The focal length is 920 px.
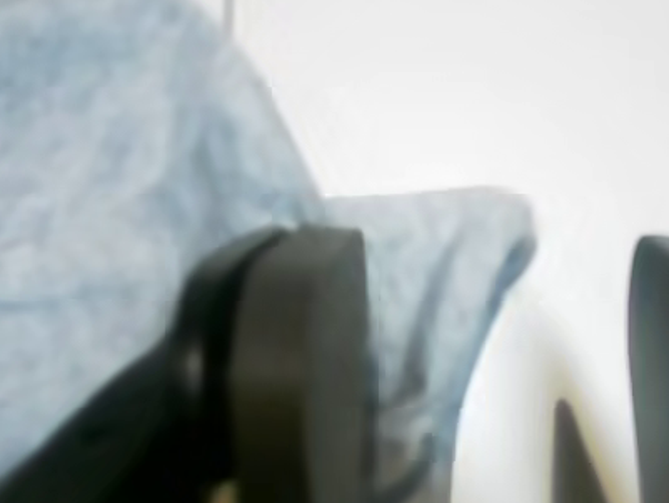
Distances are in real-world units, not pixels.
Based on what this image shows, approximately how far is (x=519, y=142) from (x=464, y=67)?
1.9 cm

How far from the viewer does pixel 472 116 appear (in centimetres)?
18.3

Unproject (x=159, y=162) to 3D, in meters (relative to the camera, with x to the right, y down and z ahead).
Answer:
(-0.032, -0.016, 0.185)

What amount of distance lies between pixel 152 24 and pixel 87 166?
1.20 inches

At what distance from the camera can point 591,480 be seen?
16.5cm

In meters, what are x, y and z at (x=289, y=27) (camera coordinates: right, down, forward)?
(-0.007, -0.043, 0.189)

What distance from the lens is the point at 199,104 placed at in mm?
187

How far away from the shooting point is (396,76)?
0.609 ft

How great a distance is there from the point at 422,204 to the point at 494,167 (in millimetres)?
16

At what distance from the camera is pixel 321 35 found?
0.188 m

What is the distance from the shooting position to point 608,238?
175 millimetres

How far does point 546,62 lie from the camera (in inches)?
7.25

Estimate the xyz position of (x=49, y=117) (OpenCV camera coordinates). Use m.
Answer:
(-0.052, -0.024, 0.188)

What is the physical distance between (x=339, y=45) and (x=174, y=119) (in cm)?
3.5

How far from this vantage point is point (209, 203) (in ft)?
0.597

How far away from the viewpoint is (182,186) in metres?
0.183

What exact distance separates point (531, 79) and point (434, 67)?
0.063 ft
